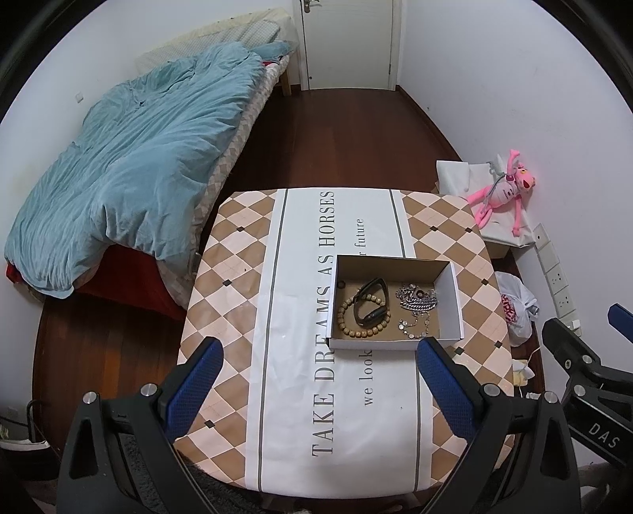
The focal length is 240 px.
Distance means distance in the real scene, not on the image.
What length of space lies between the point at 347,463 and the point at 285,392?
0.141 m

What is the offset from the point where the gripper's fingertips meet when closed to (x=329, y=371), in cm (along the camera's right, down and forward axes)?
(1.6, 11.2, 19.6)

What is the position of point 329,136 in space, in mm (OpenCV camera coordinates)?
(71, -859, 1401)

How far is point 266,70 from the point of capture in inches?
40.02

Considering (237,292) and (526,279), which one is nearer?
(237,292)

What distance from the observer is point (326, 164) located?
4.103ft

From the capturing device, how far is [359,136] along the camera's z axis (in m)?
1.393

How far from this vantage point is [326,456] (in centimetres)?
26.3

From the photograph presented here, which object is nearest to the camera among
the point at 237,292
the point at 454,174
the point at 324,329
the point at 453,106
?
the point at 324,329

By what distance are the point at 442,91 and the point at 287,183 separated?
1192 millimetres

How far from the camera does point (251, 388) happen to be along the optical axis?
1.037ft

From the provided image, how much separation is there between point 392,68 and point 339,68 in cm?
51.2

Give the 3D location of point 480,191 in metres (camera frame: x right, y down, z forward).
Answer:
(0.659, -0.316, 0.786)

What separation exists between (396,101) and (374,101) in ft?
0.722

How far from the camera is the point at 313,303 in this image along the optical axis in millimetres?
380

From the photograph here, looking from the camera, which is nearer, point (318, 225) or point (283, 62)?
point (318, 225)

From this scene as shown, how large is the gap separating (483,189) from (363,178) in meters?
0.608

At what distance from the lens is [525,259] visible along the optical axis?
716 mm

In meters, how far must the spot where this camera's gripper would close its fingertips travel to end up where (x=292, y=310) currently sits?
0.250

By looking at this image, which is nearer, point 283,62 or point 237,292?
point 237,292

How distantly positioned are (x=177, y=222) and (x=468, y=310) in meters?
0.555

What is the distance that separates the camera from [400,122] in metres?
1.506

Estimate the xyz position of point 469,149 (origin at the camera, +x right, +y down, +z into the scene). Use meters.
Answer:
(0.820, -0.651, 1.007)

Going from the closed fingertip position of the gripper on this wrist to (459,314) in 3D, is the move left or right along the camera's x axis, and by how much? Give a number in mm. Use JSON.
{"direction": "right", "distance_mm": 190}

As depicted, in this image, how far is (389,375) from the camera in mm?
317

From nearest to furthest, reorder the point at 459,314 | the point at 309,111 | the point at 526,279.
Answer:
the point at 459,314 → the point at 526,279 → the point at 309,111

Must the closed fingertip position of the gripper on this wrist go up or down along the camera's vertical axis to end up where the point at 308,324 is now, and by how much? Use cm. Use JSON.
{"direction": "down", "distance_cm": 5.0}
